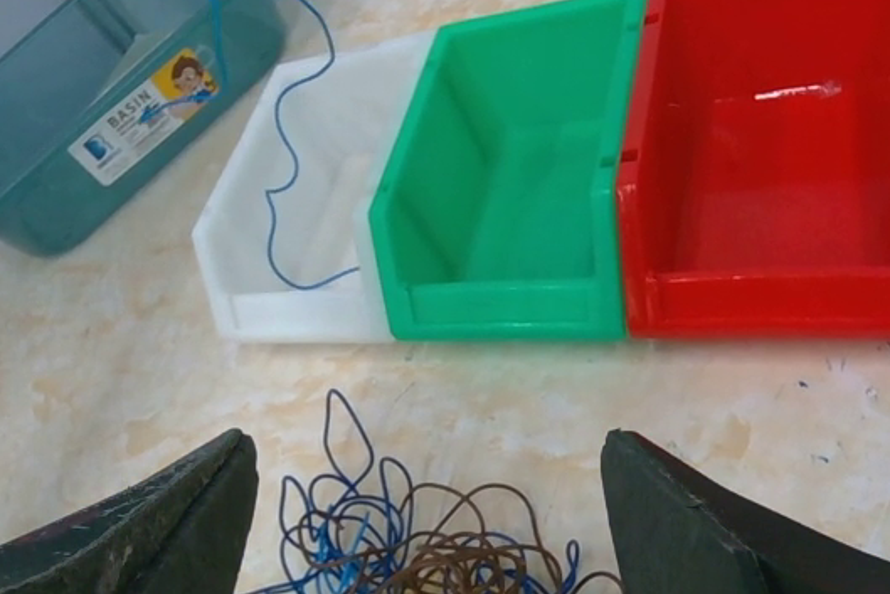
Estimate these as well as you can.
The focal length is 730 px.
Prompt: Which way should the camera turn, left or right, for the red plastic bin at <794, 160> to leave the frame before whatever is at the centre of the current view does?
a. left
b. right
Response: a.

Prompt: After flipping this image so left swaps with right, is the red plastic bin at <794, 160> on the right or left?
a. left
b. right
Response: a.

